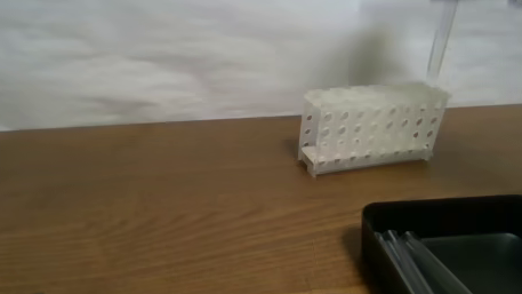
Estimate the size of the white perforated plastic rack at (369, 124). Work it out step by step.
Physical span ≈ 17.9 cm
Opposite edges: (301, 134), (439, 121)
Span in the image = √((439 − 301)² + (134 − 121)²) = 139 px
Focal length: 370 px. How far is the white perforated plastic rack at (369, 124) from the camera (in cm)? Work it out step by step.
Distance from the camera = focal length × physical span ÷ span in the image = 370 × 17.9 ÷ 139 = 47.6 cm
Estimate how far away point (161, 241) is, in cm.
37.3
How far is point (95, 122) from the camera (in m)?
0.61
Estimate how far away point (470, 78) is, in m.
0.65
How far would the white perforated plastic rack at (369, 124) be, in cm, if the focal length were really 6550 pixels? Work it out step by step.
Distance from the camera = focal length × physical span ÷ span in the image = 6550 × 17.9 ÷ 139 = 843.5 cm
